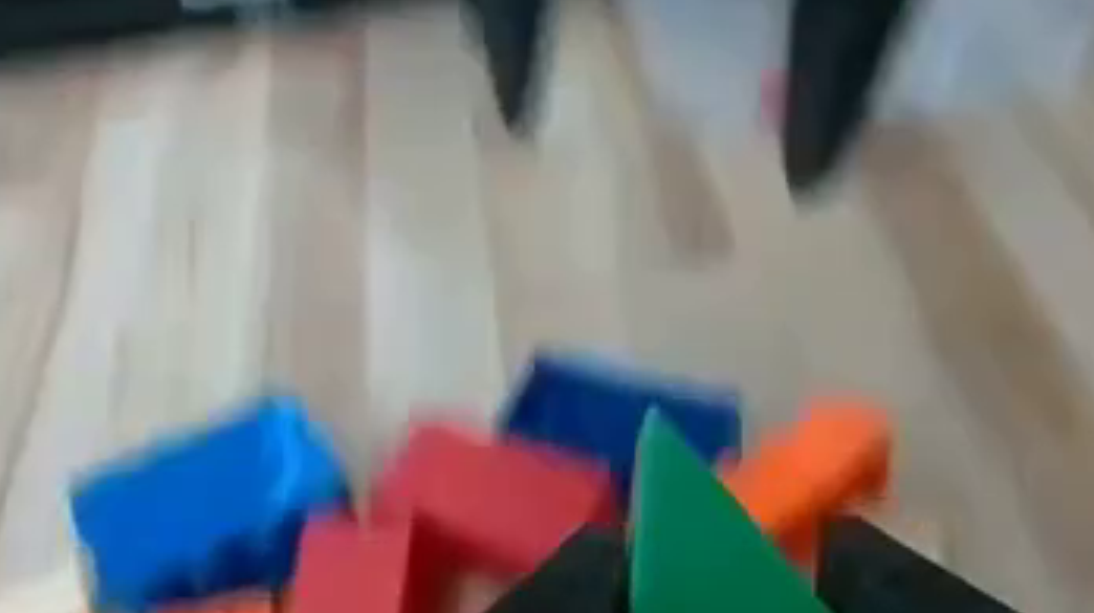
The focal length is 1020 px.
The physical length of the blue block near (193, 510) comes to roughly 64mm.
The camera is separated from the blue block near (193, 510) by 264mm.
